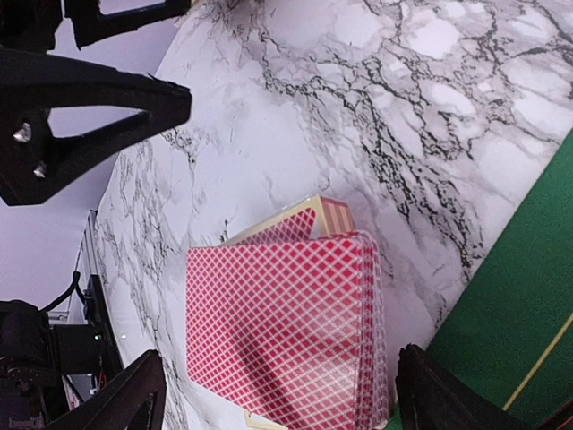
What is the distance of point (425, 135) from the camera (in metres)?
0.11

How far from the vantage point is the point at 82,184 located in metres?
0.41

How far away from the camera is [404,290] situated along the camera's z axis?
10.4 centimetres

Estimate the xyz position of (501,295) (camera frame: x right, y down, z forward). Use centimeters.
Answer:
(7.1, 2.6, 7.8)

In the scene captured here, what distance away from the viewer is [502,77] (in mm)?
85

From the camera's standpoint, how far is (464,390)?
0.06m

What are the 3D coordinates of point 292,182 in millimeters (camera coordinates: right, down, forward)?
(6, -15, 149)

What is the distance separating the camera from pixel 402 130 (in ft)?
0.37

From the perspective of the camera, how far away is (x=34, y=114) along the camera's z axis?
0.242 ft

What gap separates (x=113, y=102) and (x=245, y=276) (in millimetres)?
76

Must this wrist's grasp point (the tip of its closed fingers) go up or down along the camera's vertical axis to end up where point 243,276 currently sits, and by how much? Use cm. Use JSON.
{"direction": "up", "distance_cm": 2.9}

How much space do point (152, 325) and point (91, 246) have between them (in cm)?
25.1

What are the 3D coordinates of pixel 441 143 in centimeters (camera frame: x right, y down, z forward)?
(6.0, -2.6, 10.2)

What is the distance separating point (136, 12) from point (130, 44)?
0.22 metres

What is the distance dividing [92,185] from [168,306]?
0.31 meters

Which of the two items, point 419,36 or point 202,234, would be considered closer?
point 419,36

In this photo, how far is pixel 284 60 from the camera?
0.545 ft

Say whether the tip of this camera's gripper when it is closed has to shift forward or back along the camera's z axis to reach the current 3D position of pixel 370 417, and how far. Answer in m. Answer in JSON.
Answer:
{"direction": "back", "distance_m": 0.021}

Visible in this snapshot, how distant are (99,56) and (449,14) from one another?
0.38 meters

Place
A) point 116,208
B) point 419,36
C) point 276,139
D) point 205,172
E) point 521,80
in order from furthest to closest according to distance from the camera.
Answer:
point 116,208
point 205,172
point 276,139
point 419,36
point 521,80

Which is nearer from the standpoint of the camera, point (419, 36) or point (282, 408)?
point (282, 408)

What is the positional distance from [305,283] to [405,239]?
44mm

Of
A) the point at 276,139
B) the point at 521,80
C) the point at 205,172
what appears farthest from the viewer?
the point at 205,172

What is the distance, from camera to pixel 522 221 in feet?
0.25

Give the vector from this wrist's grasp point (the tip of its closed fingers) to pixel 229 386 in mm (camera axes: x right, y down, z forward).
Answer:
(-20, 15, 12)

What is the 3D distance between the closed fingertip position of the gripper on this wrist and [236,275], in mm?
38

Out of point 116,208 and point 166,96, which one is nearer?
point 166,96
